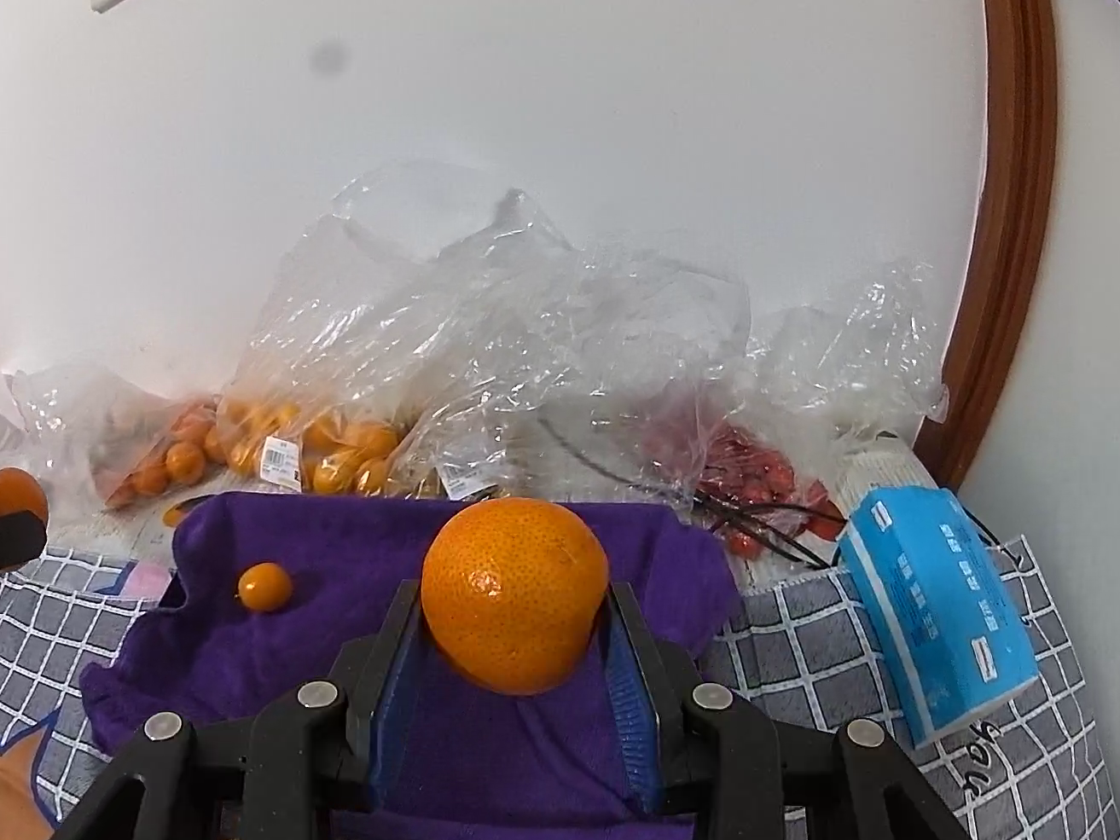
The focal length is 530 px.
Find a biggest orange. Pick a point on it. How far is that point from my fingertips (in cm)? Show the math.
Where the fingertips would meet: pixel (519, 607), depth ≈ 12.9 cm
Biggest orange: pixel (516, 573), depth ≈ 10.1 cm
Ahead = object depth - fingertip depth = 10.1 - 12.9 = -2.8 cm
Right of the fingertips ≈ -0.1 cm
Down from the fingertips ≈ -1.5 cm
Distance = √(ahead² + right² + down²) = √((-2.8)² + (-0.1)² + (-1.5)²) = 3.2 cm
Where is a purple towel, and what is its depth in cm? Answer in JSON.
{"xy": [516, 780], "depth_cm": 22.5}
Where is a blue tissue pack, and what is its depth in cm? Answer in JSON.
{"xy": [948, 627], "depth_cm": 19.7}
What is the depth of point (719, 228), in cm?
36.6
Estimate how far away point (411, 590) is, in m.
0.113
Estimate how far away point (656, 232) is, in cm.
37.3
